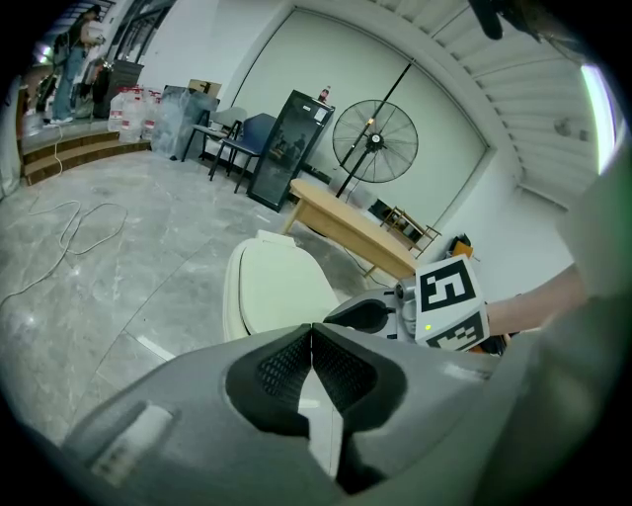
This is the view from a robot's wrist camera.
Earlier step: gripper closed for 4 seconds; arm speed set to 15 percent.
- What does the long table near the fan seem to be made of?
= It seems to be made of wood.
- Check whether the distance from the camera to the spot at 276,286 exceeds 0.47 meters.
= No.
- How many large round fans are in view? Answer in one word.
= One
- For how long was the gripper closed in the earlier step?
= 4 seconds
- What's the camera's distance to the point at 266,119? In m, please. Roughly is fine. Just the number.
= 1.26
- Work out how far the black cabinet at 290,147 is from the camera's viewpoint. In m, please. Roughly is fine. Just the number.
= 1.11
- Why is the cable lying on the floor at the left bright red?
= It isn't red; it's white.
